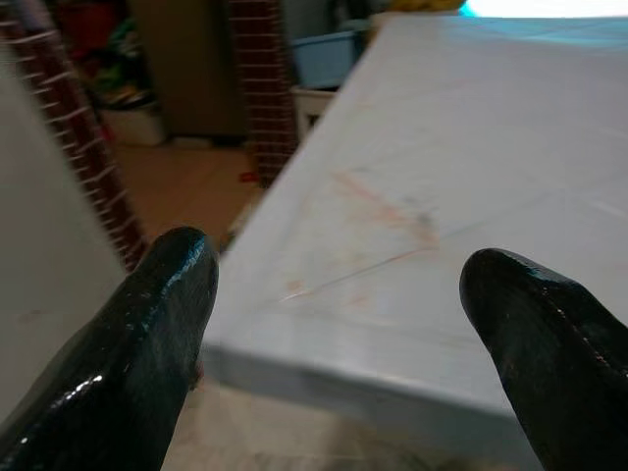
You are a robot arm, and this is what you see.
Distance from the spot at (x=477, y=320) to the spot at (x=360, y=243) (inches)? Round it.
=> approximately 7 inches
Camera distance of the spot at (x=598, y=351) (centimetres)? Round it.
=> approximately 6 centimetres
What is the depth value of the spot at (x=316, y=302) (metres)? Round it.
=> approximately 0.23 metres
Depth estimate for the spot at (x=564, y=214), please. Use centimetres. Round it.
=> approximately 27 centimetres
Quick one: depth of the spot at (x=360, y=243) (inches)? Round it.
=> approximately 11 inches
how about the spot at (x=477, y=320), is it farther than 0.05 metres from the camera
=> yes
